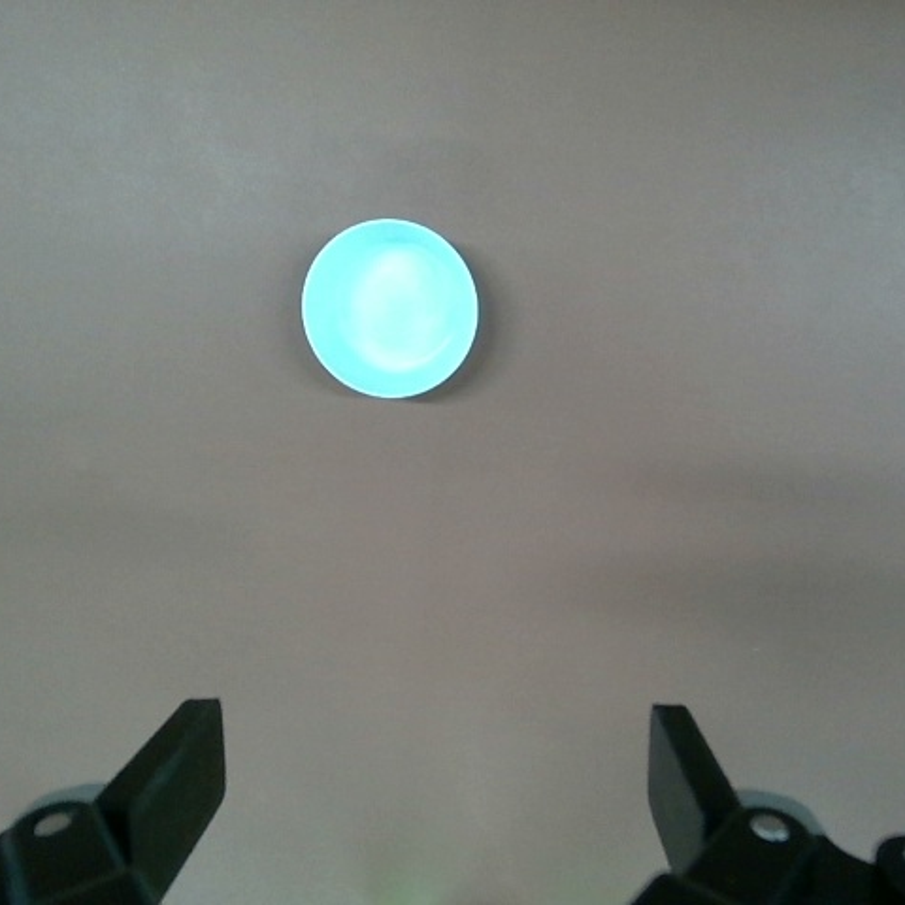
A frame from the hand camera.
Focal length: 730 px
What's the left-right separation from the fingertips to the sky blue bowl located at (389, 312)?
The horizontal offset in the image from the tool tip to the sky blue bowl is 6.0 cm to the left.

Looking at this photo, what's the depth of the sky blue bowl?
Seen from the camera, the sky blue bowl lies at a depth of 53.6 cm.

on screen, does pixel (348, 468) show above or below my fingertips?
Pixel (348, 468) appears above the fingertips in the 2D image.

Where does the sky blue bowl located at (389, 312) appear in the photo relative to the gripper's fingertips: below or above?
The sky blue bowl located at (389, 312) appears above the gripper's fingertips in the photo.

